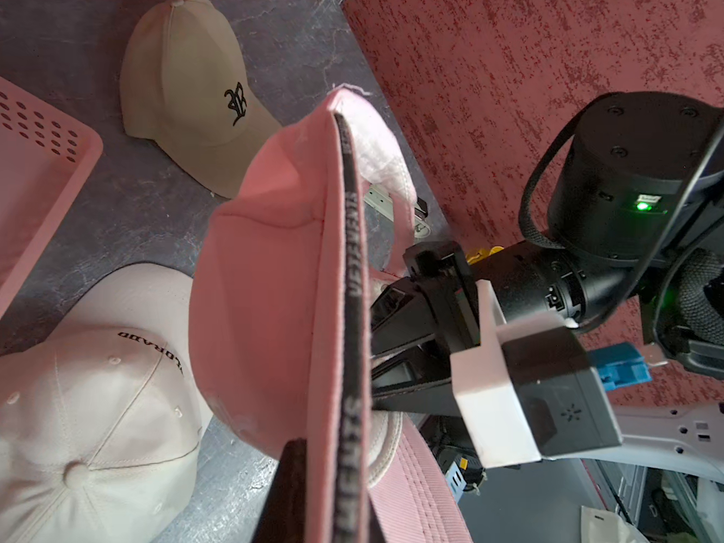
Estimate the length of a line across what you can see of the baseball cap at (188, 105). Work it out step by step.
Real span ≈ 16.0 cm
Edge pixels: (160, 147), (235, 36)
Span in pixels = √((235 − 160)² + (147 − 36)²) = 134 px
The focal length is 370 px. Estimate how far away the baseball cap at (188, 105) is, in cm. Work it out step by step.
Depth = focal length × real span ÷ span in pixels = 370 × 16.0 ÷ 134 = 44.2 cm
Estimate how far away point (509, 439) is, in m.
0.127
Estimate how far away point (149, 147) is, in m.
0.459
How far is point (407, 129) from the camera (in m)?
0.804
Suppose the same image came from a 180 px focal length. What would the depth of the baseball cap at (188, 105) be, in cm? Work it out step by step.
Depth = focal length × real span ÷ span in pixels = 180 × 16.0 ÷ 134 = 21.5 cm
